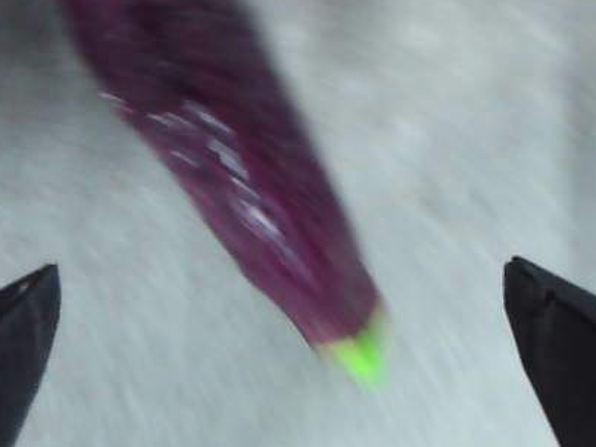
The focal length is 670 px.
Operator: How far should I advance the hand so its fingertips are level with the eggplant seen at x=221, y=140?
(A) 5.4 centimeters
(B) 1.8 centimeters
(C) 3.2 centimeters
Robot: A
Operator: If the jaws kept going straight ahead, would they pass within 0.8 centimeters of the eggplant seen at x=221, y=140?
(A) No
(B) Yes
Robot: A
